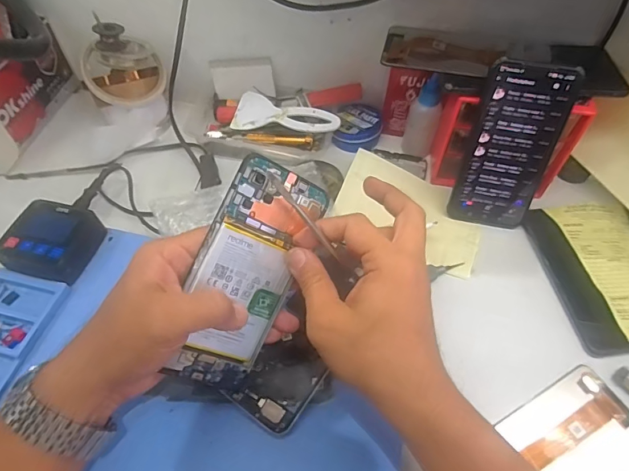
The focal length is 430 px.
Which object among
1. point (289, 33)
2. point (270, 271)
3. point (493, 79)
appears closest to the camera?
point (270, 271)

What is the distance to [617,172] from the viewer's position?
1.502ft

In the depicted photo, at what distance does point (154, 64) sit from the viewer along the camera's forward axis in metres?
0.492

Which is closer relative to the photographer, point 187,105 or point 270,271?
point 270,271

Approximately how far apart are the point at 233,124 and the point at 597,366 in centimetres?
43.3

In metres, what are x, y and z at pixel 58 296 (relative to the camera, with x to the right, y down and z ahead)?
(-0.225, 0.053, 0.382)

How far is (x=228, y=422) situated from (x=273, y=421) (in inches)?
1.32

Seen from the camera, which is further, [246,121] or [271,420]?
[246,121]

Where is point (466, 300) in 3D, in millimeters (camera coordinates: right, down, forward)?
(143, 60, 405)

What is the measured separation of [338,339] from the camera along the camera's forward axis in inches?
10.12

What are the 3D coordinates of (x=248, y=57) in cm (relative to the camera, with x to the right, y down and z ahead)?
(-7.9, -21.2, 50.6)

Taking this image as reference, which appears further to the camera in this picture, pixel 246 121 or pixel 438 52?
pixel 246 121

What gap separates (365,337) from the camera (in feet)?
0.833

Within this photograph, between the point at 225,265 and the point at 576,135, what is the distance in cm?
35.1

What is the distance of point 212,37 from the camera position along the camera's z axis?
1.611ft

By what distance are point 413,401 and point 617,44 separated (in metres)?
0.421

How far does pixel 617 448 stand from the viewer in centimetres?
33.0

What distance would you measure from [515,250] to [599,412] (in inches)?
6.22

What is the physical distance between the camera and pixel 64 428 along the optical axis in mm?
257

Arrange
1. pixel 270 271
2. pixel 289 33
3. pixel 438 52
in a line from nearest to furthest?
pixel 270 271, pixel 438 52, pixel 289 33

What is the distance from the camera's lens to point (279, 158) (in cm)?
48.5

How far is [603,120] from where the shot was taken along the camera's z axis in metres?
0.455

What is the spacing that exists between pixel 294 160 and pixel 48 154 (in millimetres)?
283
